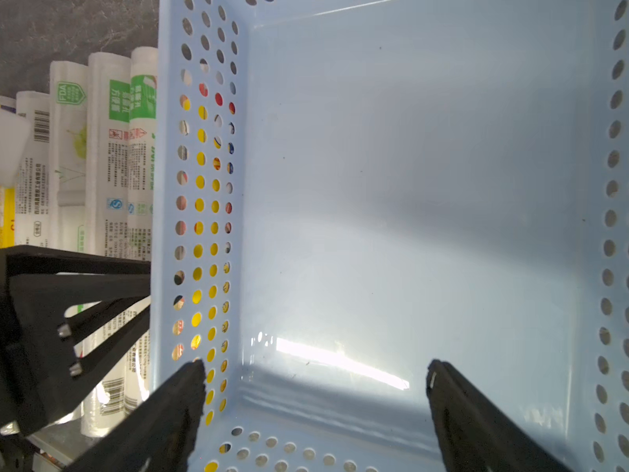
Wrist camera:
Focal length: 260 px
Tell me the distance between the spot at pixel (282, 294) and the spot at pixel (373, 21). (Unit: cm) No need to be exact.
The distance is about 20 centimeters.
is the camera less than 10 centimeters away from the spot at pixel (238, 255)
(Y/N)
N
How much distance separates the camera from the spot at pixel (273, 219) (cm)? No need to be exact.
22 centimeters, roughly.
If I'm looking through this camera, how far away is the spot at pixel (331, 111) (cm)? No need to be exact.
Estimated at 20 centimeters.
Camera distance of the spot at pixel (282, 294) (cm)? No need to be exact.
The camera is 22 centimeters from the spot at pixel (282, 294).
Does the spot at pixel (373, 21) or the spot at pixel (181, 201) sit farther from the camera?
The spot at pixel (373, 21) is the more distant one.
Give me the depth of the spot at pixel (261, 220). (Unit: cm) No need to be exact.
It's about 22 centimeters away.
